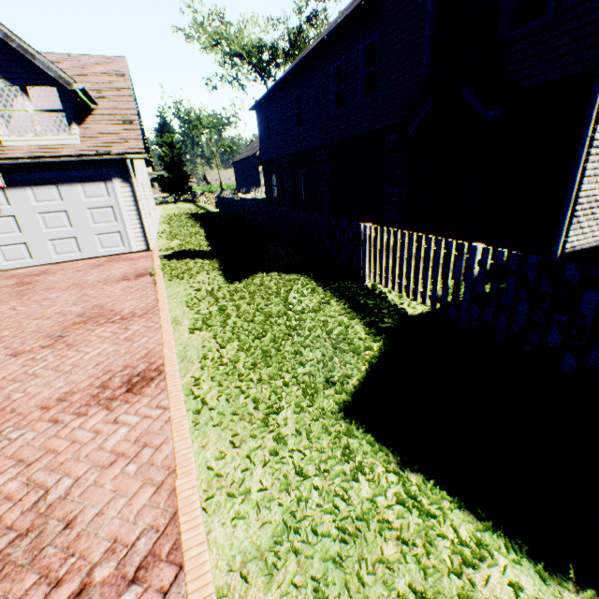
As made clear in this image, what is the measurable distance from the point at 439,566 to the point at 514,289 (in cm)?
315

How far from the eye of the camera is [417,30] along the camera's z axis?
7.76m

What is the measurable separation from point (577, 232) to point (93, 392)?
8.76 m

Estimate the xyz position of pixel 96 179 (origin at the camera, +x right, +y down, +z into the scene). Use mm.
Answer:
(-7241, -4298, 10703)

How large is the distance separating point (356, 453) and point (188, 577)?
5.88 ft

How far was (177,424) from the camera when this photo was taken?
3.56 meters

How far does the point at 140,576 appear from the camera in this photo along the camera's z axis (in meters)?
2.31

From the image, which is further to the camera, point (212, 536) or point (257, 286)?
point (257, 286)

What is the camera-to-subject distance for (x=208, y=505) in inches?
111

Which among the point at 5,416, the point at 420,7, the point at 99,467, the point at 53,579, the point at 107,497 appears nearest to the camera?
the point at 53,579

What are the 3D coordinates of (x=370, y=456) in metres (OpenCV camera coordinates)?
(0.75, 1.65, 3.16)

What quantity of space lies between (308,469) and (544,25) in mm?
8238

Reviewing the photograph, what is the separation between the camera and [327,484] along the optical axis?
2936 millimetres

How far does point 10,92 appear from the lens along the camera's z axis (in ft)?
34.5

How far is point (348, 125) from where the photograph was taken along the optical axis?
37.3ft

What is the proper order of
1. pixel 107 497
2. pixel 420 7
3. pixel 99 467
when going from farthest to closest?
pixel 420 7, pixel 99 467, pixel 107 497

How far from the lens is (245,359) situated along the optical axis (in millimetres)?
4691

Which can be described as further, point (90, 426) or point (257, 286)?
point (257, 286)

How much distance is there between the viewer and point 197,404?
154 inches

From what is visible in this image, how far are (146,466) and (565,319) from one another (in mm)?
4846

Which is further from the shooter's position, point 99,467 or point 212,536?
point 99,467

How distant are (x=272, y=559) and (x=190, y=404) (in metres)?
2.08

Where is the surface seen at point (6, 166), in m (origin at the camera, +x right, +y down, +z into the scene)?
(-9.39, -4.27, 9.59)
